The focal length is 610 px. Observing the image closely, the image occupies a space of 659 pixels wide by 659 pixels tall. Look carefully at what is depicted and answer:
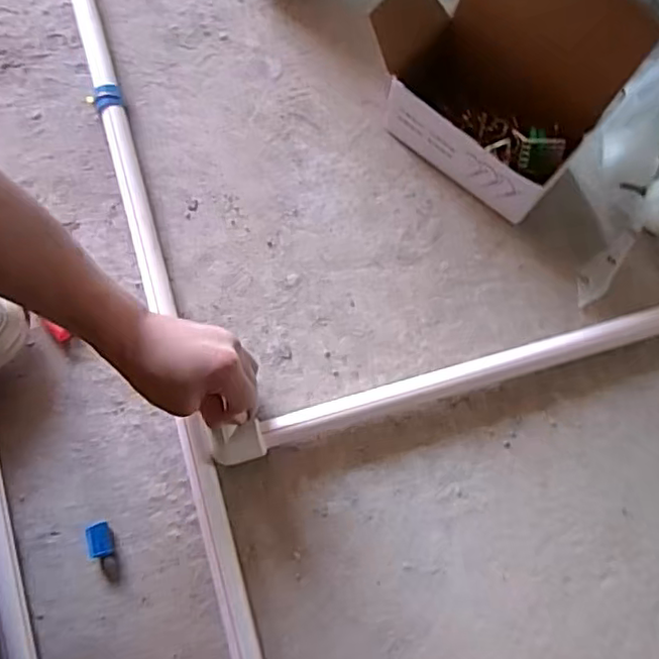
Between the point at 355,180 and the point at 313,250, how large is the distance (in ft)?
0.304

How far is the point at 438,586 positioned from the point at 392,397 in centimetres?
17.5

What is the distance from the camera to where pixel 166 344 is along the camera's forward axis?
0.482 m

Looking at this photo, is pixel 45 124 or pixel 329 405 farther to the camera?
pixel 45 124

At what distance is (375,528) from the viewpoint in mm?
572

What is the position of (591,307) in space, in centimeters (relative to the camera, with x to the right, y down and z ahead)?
(26.7, -2.3, 62.2)

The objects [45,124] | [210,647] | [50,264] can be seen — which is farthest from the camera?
[45,124]

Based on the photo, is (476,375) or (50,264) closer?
(50,264)

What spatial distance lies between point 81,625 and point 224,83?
57.2cm

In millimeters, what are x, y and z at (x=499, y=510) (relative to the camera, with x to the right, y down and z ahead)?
(159, 170, 578)

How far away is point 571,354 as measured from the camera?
23.29 inches

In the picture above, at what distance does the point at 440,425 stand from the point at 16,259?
15.65 inches

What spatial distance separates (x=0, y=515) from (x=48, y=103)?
17.30 inches

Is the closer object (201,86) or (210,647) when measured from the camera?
(210,647)

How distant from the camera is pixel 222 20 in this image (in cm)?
70.2

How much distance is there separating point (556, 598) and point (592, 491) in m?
0.103

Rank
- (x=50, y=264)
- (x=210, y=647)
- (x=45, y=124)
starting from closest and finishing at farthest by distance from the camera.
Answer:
1. (x=50, y=264)
2. (x=210, y=647)
3. (x=45, y=124)

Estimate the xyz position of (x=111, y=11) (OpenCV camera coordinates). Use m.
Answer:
(-0.258, -0.376, 0.705)

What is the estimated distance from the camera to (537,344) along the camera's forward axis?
0.593 meters

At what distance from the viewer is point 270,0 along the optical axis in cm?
70.6

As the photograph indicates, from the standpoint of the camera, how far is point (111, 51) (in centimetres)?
69.0

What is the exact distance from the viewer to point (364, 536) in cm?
57.0

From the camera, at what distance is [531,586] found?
0.558 meters
